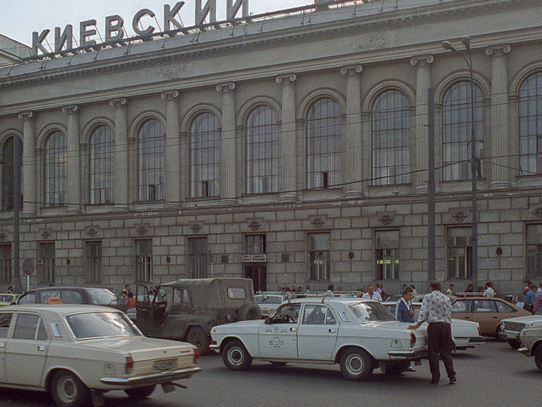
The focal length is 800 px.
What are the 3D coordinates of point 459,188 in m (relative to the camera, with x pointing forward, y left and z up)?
(35.38, -8.14, 0.66)

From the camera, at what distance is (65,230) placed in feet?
146

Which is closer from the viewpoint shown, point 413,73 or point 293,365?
point 293,365

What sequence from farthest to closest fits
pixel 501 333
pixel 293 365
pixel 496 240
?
pixel 496 240 > pixel 501 333 > pixel 293 365

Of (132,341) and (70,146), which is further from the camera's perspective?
(70,146)

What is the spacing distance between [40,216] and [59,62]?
9.26m

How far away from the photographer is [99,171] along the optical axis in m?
44.7

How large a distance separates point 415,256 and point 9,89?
26.4 m

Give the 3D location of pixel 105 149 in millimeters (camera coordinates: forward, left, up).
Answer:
(44476, 9301, 3043)

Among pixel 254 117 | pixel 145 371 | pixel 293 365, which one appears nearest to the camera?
pixel 145 371

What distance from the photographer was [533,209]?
33.8 metres

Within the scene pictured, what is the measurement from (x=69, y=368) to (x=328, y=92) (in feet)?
95.5

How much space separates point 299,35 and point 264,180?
731 cm

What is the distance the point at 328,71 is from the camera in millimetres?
38495

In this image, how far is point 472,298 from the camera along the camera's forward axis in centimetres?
2383

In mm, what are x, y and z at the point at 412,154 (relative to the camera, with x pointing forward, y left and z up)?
(36491, -6342, 2214)

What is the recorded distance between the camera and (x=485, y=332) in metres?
23.8

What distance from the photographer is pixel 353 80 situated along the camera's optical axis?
37.7 meters

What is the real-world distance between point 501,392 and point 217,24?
3153cm

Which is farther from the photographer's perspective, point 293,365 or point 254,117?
point 254,117

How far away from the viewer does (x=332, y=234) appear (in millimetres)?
37605

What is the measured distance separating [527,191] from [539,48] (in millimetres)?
6128

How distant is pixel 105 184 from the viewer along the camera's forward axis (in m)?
44.4
